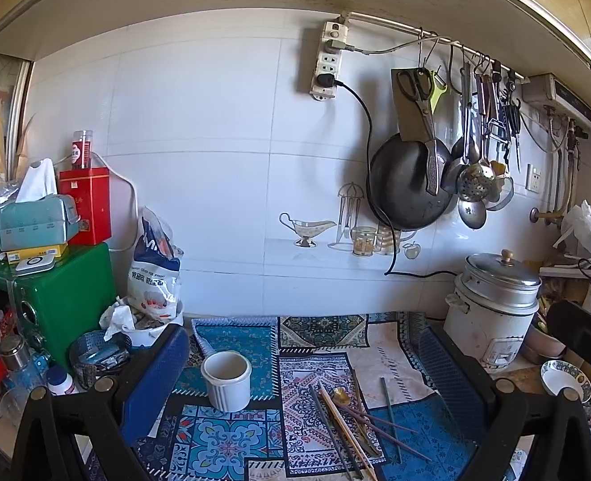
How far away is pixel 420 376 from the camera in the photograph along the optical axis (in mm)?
549

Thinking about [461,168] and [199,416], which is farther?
[461,168]

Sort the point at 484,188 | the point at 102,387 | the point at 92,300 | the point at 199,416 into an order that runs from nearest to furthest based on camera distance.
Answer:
the point at 102,387 → the point at 199,416 → the point at 92,300 → the point at 484,188

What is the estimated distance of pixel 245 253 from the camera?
2.160ft

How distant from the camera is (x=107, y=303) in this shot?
0.566 metres

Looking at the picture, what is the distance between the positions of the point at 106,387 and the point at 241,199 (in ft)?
1.913

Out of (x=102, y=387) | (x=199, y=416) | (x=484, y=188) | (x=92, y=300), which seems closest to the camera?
(x=102, y=387)

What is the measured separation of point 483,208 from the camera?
0.581 m

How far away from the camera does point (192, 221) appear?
63.1 centimetres

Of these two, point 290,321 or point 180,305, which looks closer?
point 180,305

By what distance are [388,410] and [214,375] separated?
13.90 inches

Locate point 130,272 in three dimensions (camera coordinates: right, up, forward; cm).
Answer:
(-38.4, -7.1, 55.5)

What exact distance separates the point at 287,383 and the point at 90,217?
23.51 inches

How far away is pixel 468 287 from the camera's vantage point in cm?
55.8

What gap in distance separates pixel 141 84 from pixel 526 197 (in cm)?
116.6

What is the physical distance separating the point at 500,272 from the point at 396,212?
0.947 feet

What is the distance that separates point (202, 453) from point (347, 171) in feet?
2.125

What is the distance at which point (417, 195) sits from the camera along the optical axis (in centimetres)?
56.2

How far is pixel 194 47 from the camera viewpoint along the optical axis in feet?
1.687

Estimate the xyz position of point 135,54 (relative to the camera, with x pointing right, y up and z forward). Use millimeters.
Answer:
(-419, 484, 502)

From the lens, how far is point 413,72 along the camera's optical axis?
484 millimetres

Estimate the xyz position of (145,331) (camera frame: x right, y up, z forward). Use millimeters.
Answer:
(-318, -188, 495)

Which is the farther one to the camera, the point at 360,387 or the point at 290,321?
the point at 290,321
